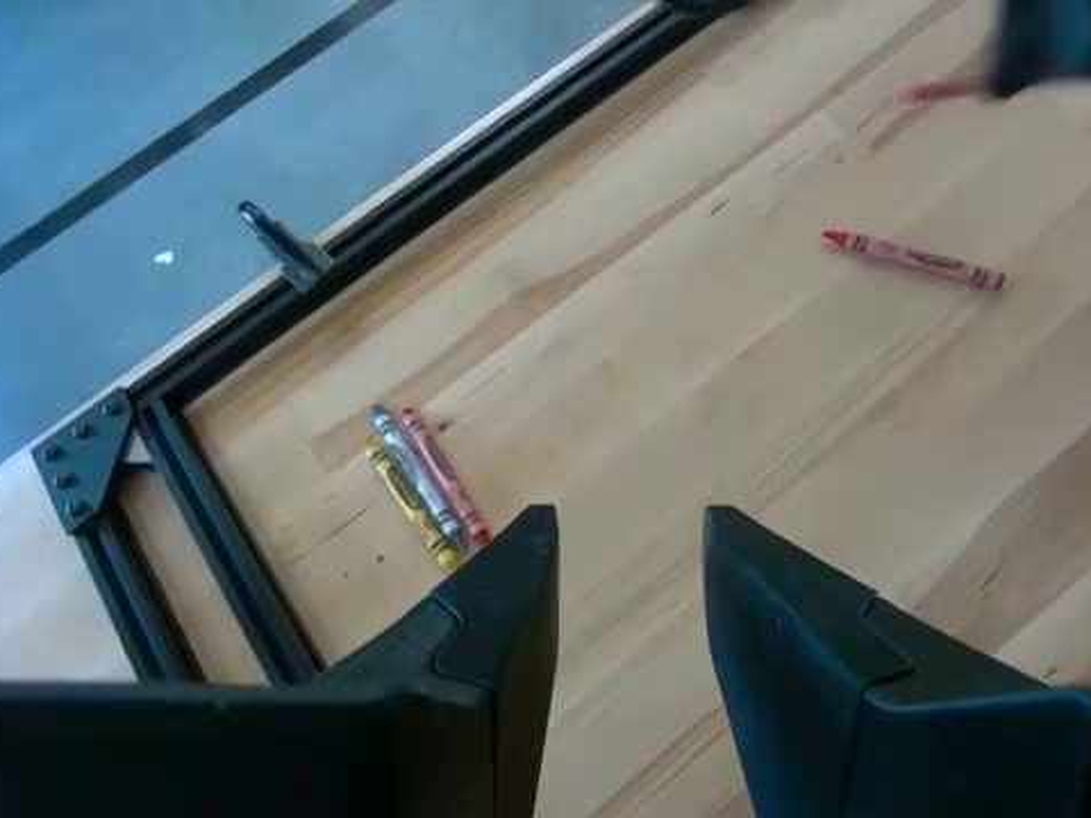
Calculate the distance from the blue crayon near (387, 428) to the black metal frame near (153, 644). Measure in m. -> 0.154 m
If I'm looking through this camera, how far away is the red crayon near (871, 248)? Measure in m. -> 0.391 m
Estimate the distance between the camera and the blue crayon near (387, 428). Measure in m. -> 0.395 m
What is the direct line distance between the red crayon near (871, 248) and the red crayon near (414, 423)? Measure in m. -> 0.261 m
